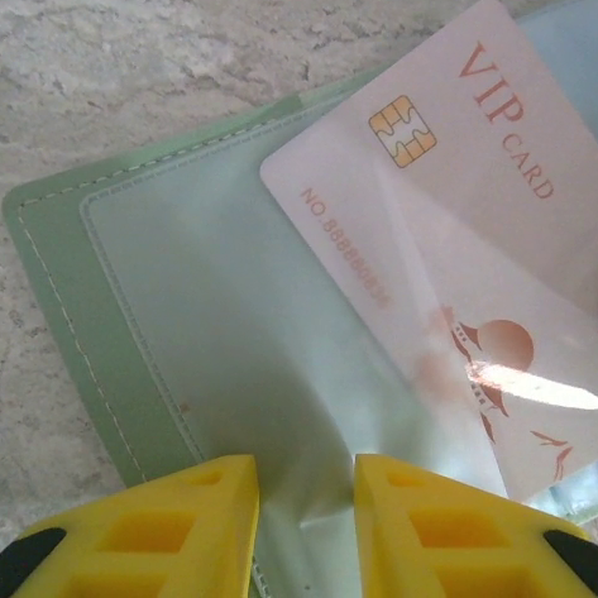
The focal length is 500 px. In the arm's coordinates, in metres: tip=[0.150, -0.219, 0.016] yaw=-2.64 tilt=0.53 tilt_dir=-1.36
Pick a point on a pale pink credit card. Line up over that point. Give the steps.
Pale pink credit card: at (481, 205)
Where the gripper would land: (303, 481)
Error right in the image ≈ 0.033 m
Error up in the image ≈ 0.052 m
Image right, in the arm's axes = (cos(yaw), sin(yaw)) = (cos(-2.64), sin(-2.64)) = (-0.877, -0.481)
Image up, in the arm's axes = (-sin(yaw), cos(yaw)) = (0.481, -0.877)
Move = error right × image right + error up × image up = 0.033 × (-0.877, -0.481) + 0.052 × (0.481, -0.877) = (-0.004, -0.061) m
Target = tip + move = (0.150, -0.219) + (-0.004, -0.061) = (0.146, -0.280) m
Length of the move = √((-0.004)² + (-0.061)²) = 0.061 m
Lined up before moving (within 0.02 m)? 0.061 ≥ 0.02, so no
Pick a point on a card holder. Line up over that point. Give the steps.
Card holder: at (49, 306)
Where the gripper would land: (303, 481)
Error right in the image ≈ -0.047 m
Error up in the image ≈ 0.033 m
Image right, in the arm's axes = (cos(yaw), sin(yaw)) = (cos(-2.64), sin(-2.64)) = (-0.877, -0.481)
Image up, in the arm's axes = (-sin(yaw), cos(yaw)) = (0.481, -0.877)
Move = error right × image right + error up × image up = -0.047 × (-0.877, -0.481) + 0.033 × (0.481, -0.877) = (0.057, -0.006) m
Target = tip + move = (0.150, -0.219) + (0.057, -0.006) = (0.207, -0.225) m
Length of the move = √(0.057² + (-0.006)²) = 0.057 m
Lined up before moving (within 0.02 m)? 0.057 ≥ 0.02, so no
